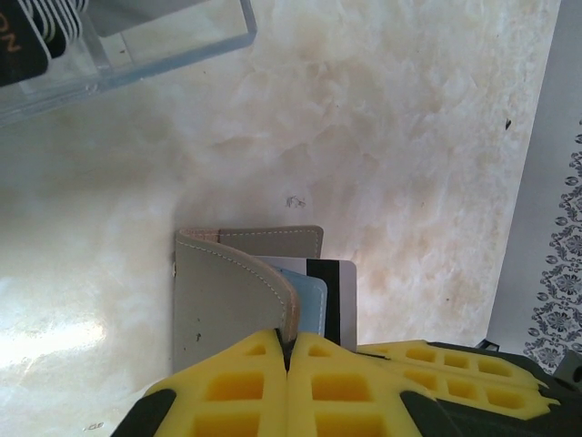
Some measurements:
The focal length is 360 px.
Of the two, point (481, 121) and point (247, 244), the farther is point (481, 121).
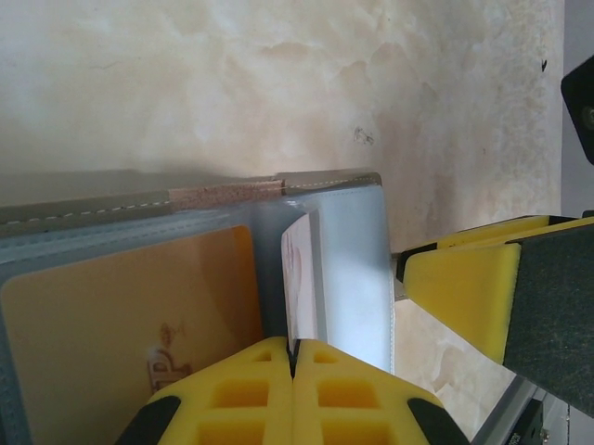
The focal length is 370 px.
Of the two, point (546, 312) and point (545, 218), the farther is point (545, 218).
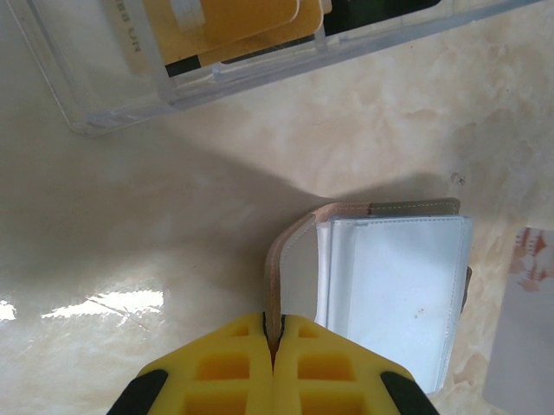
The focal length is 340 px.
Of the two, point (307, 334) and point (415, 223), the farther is point (415, 223).
